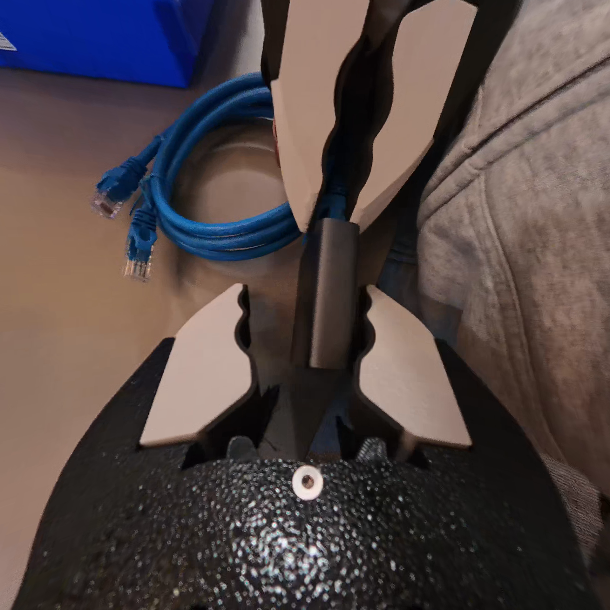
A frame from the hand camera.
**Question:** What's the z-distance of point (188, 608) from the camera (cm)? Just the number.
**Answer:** 3.6

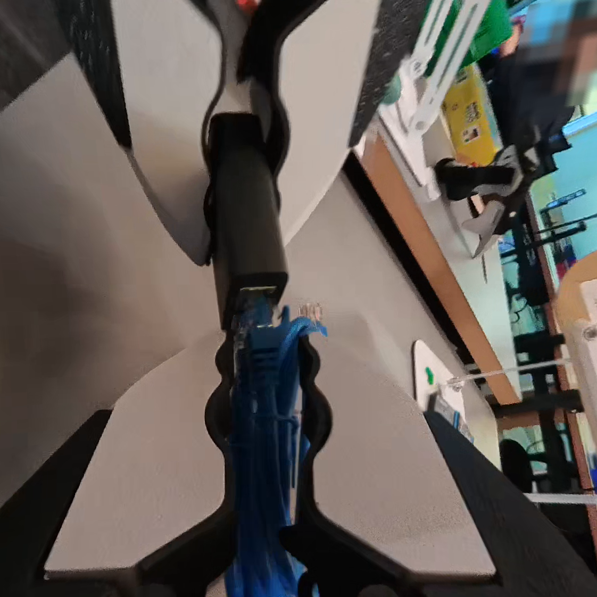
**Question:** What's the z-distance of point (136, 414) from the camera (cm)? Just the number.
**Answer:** 8.8

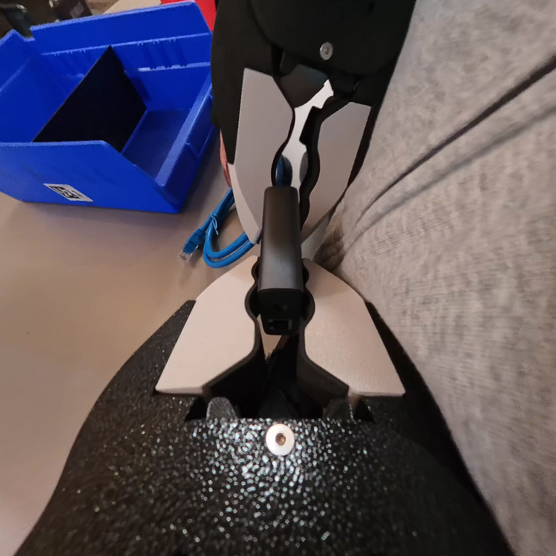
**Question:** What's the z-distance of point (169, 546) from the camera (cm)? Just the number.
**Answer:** 3.7

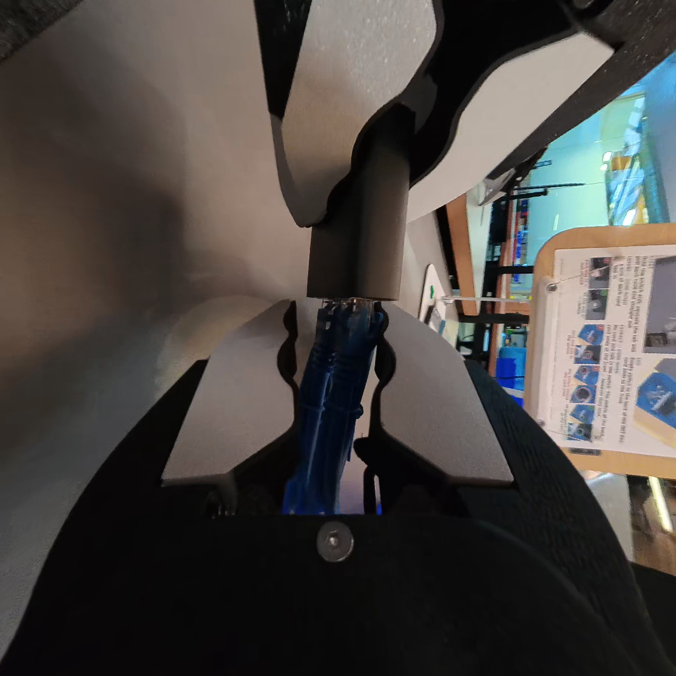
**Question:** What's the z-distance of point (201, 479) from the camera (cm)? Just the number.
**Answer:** 6.4

